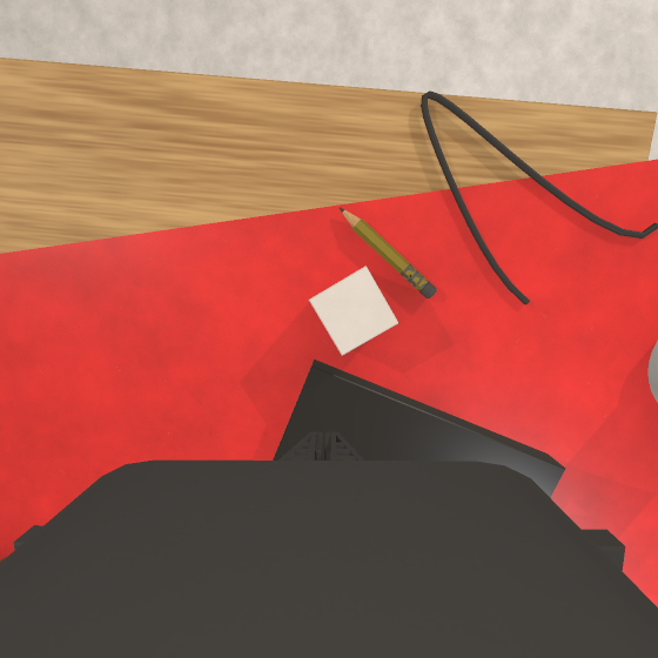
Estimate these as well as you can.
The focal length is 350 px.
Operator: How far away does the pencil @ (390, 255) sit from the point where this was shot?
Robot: Approximately 24.8 cm.
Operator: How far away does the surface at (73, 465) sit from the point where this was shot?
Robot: Approximately 28.5 cm.
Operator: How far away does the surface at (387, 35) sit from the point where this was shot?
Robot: Approximately 93.3 cm.
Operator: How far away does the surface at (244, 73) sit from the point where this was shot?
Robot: Approximately 95.3 cm.
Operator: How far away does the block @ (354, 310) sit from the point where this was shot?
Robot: Approximately 22.1 cm.
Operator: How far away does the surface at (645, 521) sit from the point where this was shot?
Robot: Approximately 27.9 cm.
